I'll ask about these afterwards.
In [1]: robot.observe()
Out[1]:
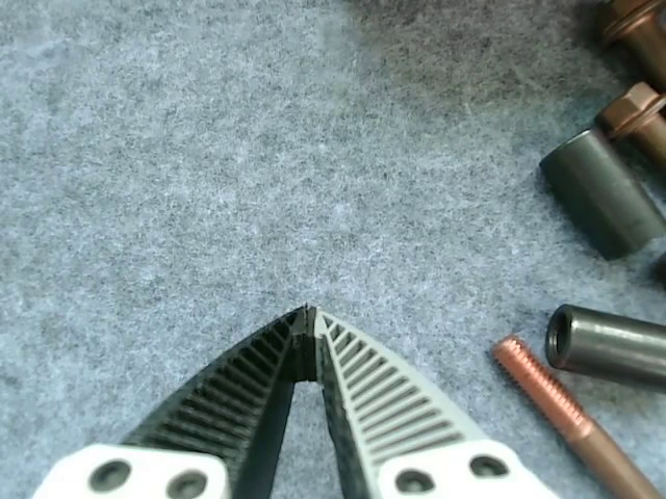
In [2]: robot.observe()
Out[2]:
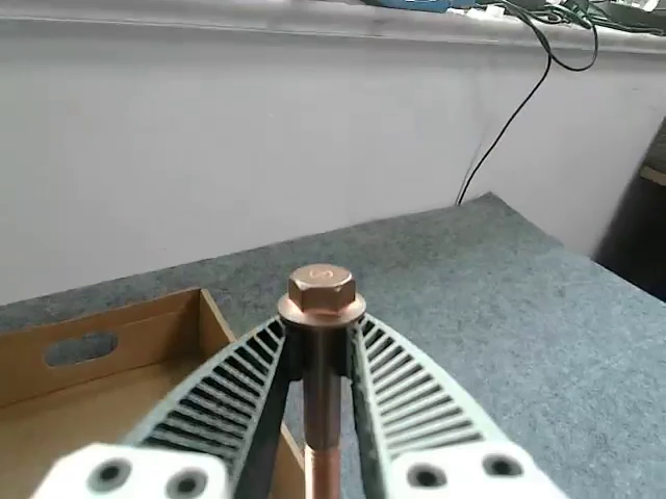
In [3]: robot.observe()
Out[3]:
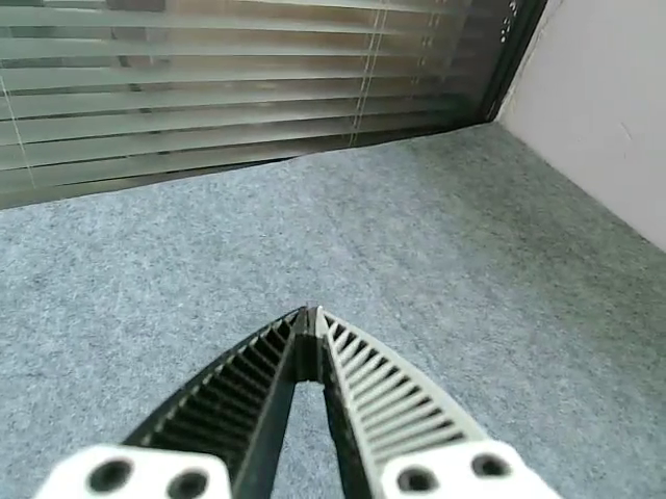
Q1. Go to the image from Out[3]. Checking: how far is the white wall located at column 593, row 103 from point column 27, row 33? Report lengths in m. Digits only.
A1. 0.655

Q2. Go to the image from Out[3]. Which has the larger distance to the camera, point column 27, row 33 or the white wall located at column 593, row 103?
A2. white wall located at column 593, row 103

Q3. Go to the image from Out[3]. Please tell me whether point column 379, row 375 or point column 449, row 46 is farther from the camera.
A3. point column 449, row 46

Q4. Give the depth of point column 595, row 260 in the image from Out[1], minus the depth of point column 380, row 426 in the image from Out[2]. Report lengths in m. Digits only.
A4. 0.047

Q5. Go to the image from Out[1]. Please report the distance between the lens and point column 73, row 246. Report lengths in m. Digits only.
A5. 0.142

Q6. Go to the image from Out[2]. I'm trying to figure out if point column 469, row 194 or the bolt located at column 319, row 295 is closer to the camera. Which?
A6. bolt located at column 319, row 295

